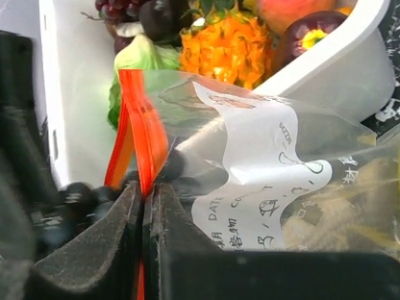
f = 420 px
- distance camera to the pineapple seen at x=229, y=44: 378 mm
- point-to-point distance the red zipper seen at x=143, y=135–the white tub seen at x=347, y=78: 209 mm
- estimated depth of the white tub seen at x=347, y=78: 305 mm
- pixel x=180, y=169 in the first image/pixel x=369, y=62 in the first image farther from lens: pixel x=369, y=62 in the first image
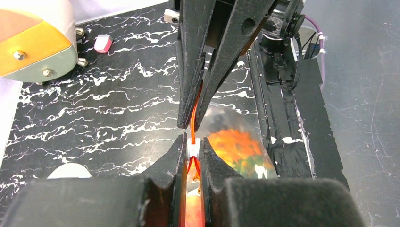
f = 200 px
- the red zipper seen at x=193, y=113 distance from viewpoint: 145 mm
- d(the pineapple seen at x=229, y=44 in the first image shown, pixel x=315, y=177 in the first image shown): 217 mm
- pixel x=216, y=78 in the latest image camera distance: 132 mm
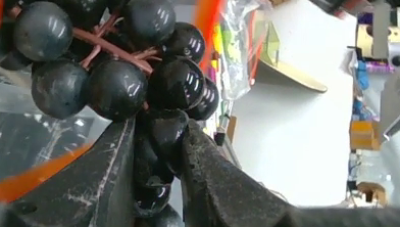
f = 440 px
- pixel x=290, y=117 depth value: 2891 mm
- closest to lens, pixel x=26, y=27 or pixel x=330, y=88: pixel x=26, y=27
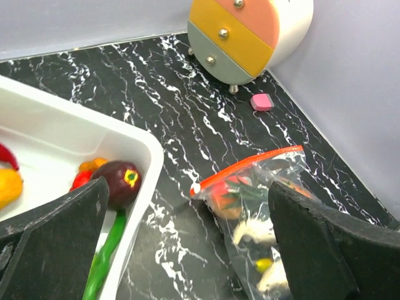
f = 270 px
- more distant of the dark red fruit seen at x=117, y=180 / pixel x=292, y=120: pixel x=292, y=120
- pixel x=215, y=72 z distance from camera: 673 mm
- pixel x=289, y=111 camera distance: 737 mm
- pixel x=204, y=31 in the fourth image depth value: 630 mm
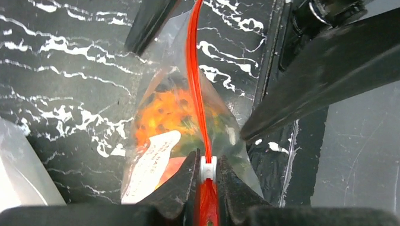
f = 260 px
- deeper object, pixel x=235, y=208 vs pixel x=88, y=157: pixel x=88, y=157
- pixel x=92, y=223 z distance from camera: 32 mm
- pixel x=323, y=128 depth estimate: 431 mm
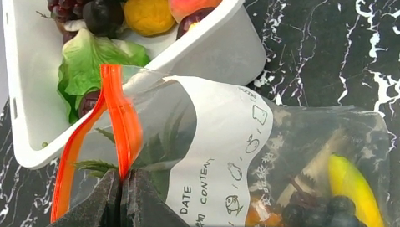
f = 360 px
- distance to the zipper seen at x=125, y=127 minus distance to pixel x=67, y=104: -355 mm
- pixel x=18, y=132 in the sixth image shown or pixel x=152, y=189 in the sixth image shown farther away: pixel x=18, y=132 in the sixth image shown
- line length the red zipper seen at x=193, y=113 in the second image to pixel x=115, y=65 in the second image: 513 mm
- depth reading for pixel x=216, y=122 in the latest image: 175 mm
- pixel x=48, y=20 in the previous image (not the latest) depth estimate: 390 mm
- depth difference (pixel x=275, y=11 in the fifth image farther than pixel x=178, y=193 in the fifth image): 365 mm
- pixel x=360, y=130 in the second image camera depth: 387 mm
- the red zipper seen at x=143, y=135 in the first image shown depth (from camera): 143 mm
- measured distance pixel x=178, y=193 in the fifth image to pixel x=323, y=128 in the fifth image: 410 mm
